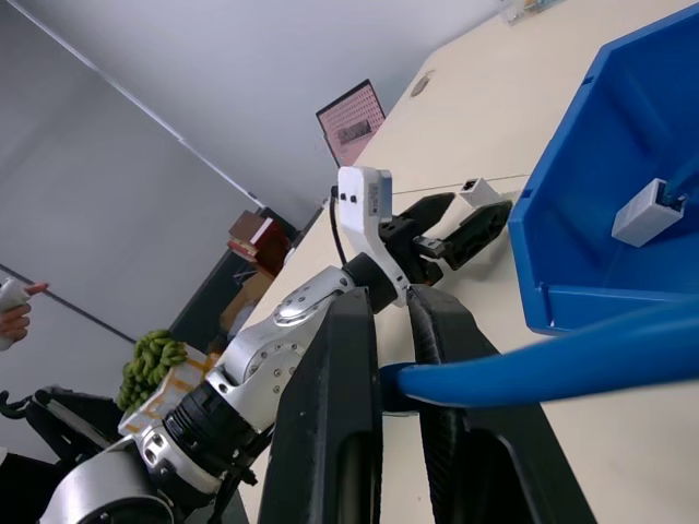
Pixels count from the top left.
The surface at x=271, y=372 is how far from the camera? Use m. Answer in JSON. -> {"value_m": 0.291}
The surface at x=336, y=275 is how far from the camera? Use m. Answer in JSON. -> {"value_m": 0.327}
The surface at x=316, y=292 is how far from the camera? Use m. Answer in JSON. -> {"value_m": 0.318}
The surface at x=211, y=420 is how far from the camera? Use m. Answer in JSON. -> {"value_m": 0.286}
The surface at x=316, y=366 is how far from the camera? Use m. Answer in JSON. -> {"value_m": 0.068}
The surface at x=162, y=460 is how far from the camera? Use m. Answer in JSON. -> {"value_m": 0.283}
